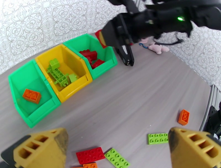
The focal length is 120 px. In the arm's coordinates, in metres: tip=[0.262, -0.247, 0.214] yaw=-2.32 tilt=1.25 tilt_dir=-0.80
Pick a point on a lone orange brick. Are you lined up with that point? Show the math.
Lone orange brick: at (31, 95)
Going straight down, the gripper lands at: (103, 155)
Offset right in the image ≈ -0.234 m
Offset up in the image ≈ 0.131 m
Image right, in the arm's axes = (cos(yaw), sin(yaw)) = (cos(-2.32), sin(-2.32)) = (-0.681, -0.732)
Image up, in the arm's axes = (-sin(yaw), cos(yaw)) = (0.732, -0.681)
Move = offset right × image right + offset up × image up = -0.234 × (-0.681, -0.732) + 0.131 × (0.732, -0.681) = (0.255, 0.082) m
Target = tip + move = (0.262, -0.247) + (0.255, 0.082) = (0.517, -0.165) m
Length of the move = √(0.255² + 0.082²) = 0.268 m
Lined up (within 0.02 m)? 0.268 ≥ 0.02, so no
